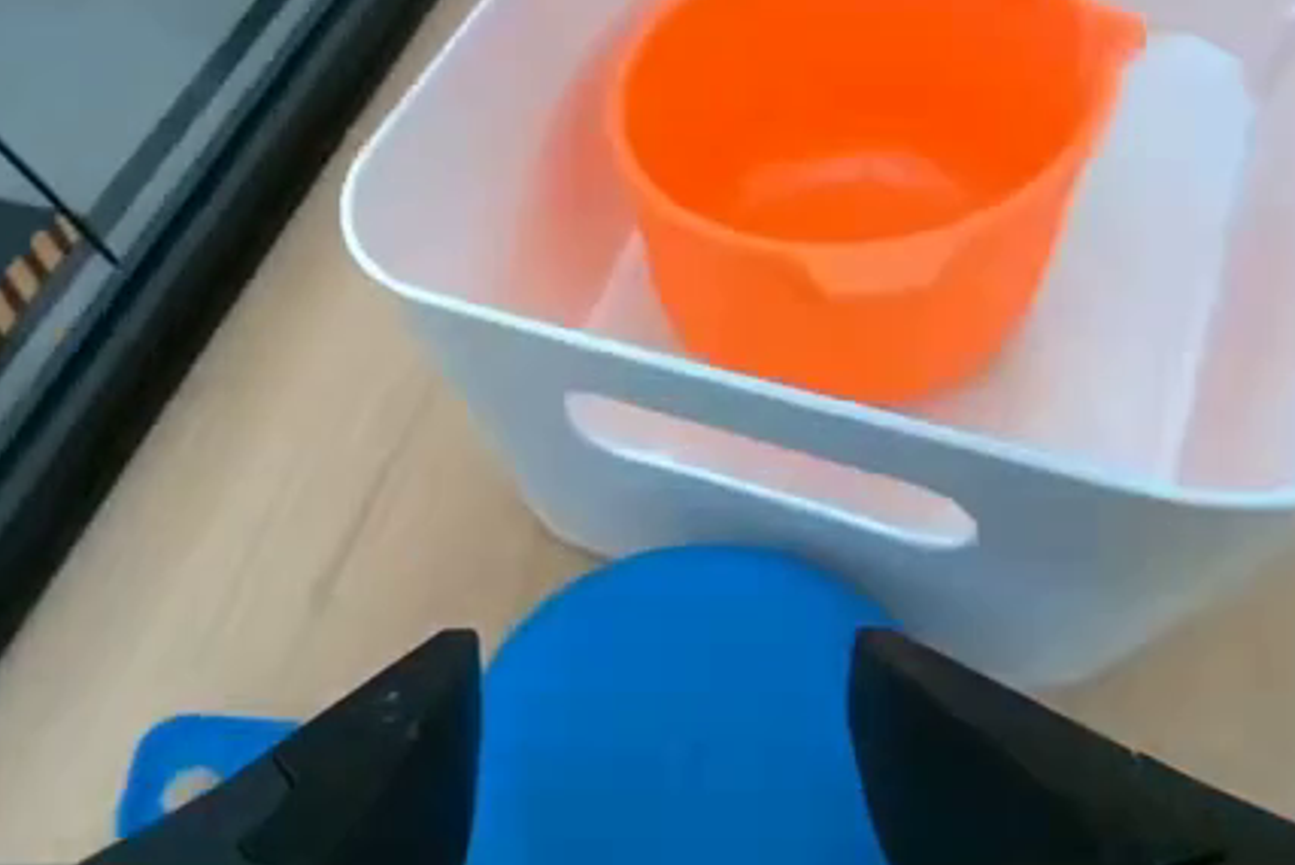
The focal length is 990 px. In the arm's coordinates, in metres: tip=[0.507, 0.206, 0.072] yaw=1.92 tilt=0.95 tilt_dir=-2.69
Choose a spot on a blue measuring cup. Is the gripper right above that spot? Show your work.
Blue measuring cup: at (674, 769)
Going straight down, the gripper lands at: (678, 767)
Error right in the picture ≈ 0.000 m
Error up in the picture ≈ 0.000 m
Picture right, in the arm's axes = (cos(yaw), sin(yaw)) = (cos(1.92), sin(1.92)) = (-0.342, 0.940)
Picture up, in the arm's axes = (-sin(yaw), cos(yaw)) = (-0.940, -0.342)
Move = error right × picture right + error up × picture up = 0.000 × (-0.342, 0.940) + 0.000 × (-0.940, -0.342) = (0.000, 0.000) m
New position = tip + move = (0.507, 0.206) + (0.000, 0.000) = (0.507, 0.206) m
Distance to move = √(0.000² + 0.000²) = 0.000 m
Lined up (within 0.02 m)? 0.000 < 0.02, so yes
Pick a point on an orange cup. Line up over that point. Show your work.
Orange cup: at (853, 162)
Going straight down, the gripper lands at: (678, 767)
Error right in the picture ≈ 0.046 m
Error up in the picture ≈ 0.137 m
Picture right, in the arm's axes = (cos(yaw), sin(yaw)) = (cos(1.92), sin(1.92)) = (-0.342, 0.940)
Picture up, in the arm's axes = (-sin(yaw), cos(yaw)) = (-0.940, -0.342)
Move = error right × picture right + error up × picture up = 0.046 × (-0.342, 0.940) + 0.137 × (-0.940, -0.342) = (-0.145, -0.004) m
New position = tip + move = (0.507, 0.206) + (-0.145, -0.004) = (0.362, 0.202) m
Distance to move = √((-0.145)² + (-0.004)²) = 0.145 m
Lined up to begin with (within 0.02 m)? 0.145 ≥ 0.02, so no
